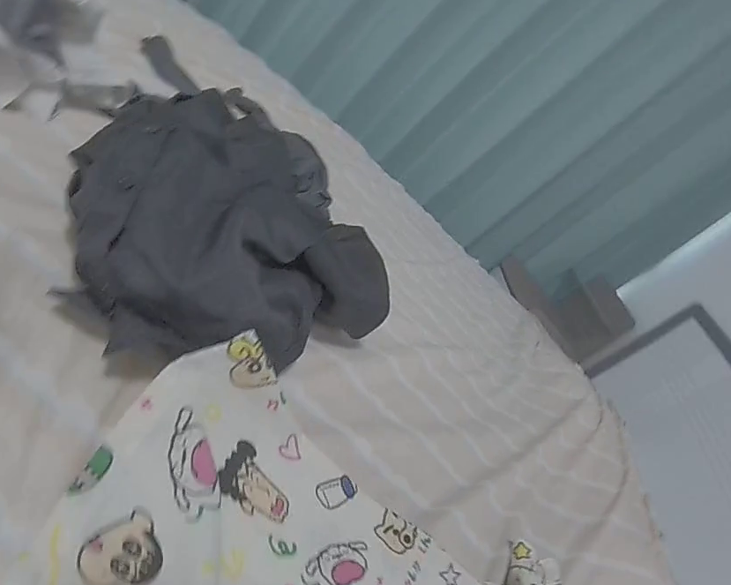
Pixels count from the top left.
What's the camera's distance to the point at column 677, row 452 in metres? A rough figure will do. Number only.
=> 1.0
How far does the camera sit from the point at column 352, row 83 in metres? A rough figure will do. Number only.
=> 1.4
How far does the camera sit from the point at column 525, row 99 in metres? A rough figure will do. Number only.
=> 1.4
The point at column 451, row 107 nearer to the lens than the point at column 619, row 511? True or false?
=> False
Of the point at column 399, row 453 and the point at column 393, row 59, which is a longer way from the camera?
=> point at column 393, row 59
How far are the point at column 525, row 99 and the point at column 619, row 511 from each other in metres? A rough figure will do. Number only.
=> 1.2
